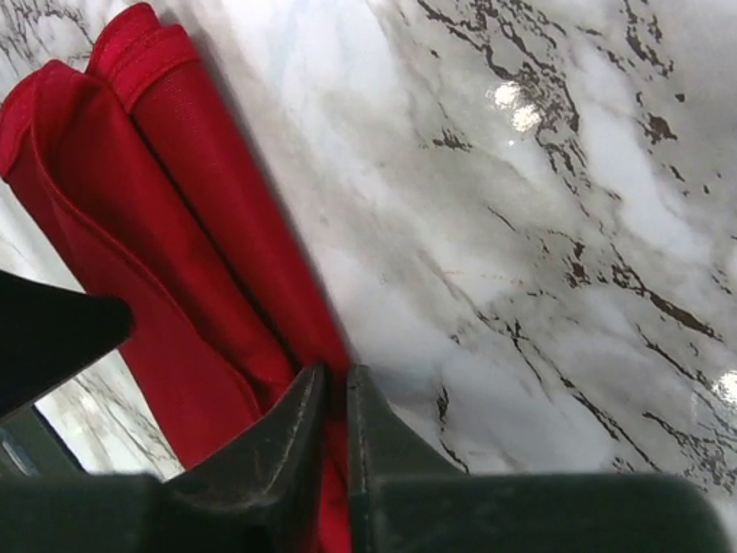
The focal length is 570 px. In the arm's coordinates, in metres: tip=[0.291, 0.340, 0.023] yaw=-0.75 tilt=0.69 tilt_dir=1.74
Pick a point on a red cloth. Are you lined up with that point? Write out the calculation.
Red cloth: at (126, 158)
Where the gripper would land if it went straight down: (349, 366)
Offset right in the picture ≈ -0.054 m
Offset up in the picture ≈ 0.054 m
Picture right, in the arm's axes = (cos(yaw), sin(yaw)) = (cos(-0.75), sin(-0.75)) = (0.732, -0.682)
Picture up, in the arm's axes = (-sin(yaw), cos(yaw)) = (0.682, 0.732)
Move = offset right · picture right + offset up · picture up = -0.054 · (0.732, -0.682) + 0.054 · (0.682, 0.732) = (-0.003, 0.076) m
Goal = tip + move = (0.291, 0.340) + (-0.003, 0.076) = (0.288, 0.416) m
Distance to move = √((-0.003)² + 0.076²) = 0.076 m
Lined up (within 0.02 m)? 0.076 ≥ 0.02, so no
